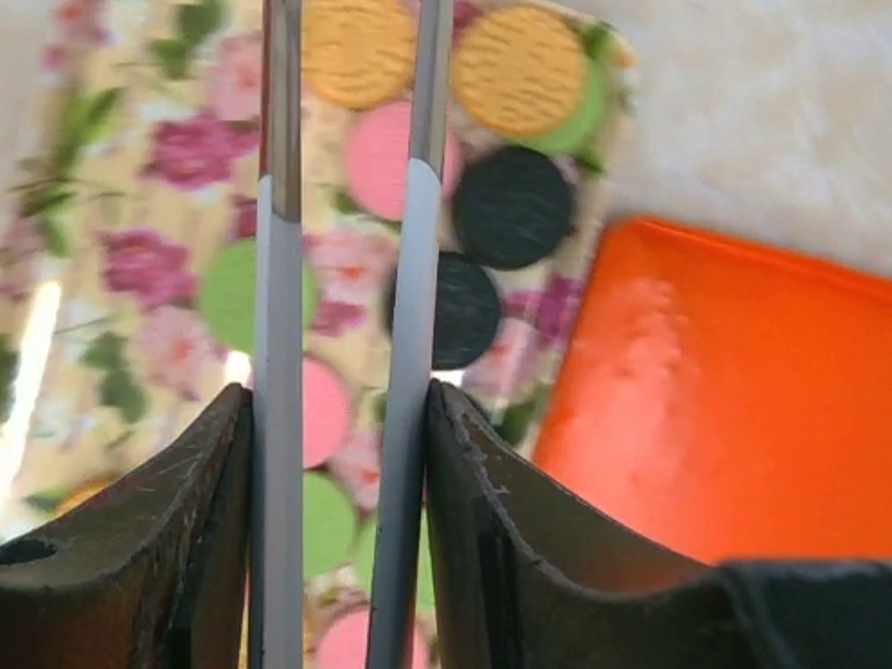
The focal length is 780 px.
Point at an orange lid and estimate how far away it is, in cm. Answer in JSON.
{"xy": [806, 410], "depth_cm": 31.7}
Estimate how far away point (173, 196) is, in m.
0.301
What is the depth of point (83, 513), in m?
0.086
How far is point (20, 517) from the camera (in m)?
0.308
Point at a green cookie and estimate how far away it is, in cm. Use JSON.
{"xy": [223, 299], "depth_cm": 29.5}
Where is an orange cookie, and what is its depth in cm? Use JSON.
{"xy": [515, 62], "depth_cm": 28.3}
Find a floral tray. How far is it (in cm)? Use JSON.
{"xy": [108, 356], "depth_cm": 30.4}
